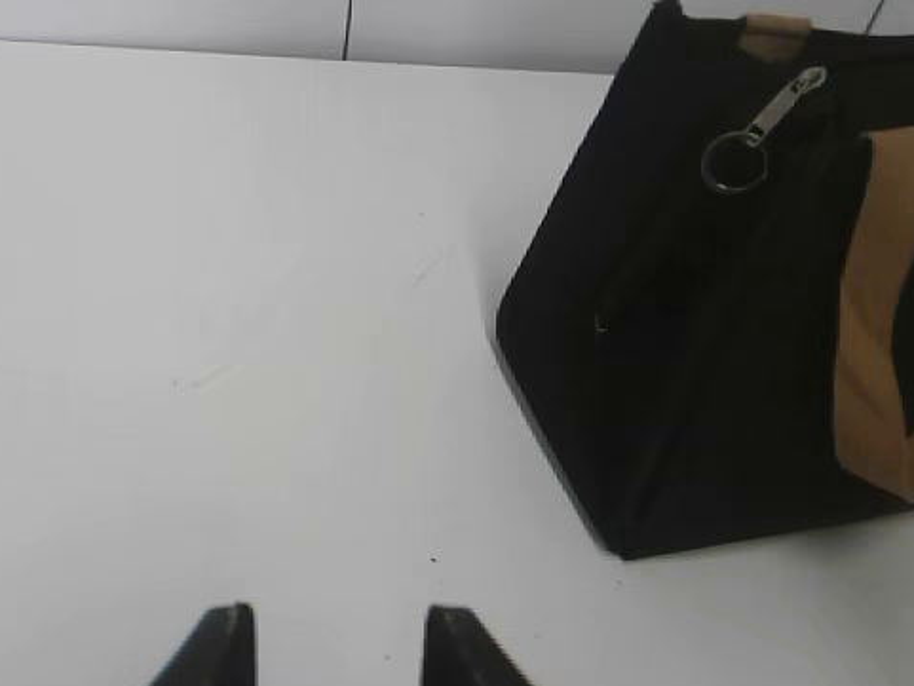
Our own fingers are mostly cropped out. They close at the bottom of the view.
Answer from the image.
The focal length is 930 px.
Prompt: Relative to my fingertips, how far to the side is the bag at (721, 362) in mm? No need to be exact. Just the number. Positive means left.
Response: -129

Prompt: Along the viewing direction, how far away is the bag at (721, 362) in mm? No need to be exact. Just the number.
Response: 313

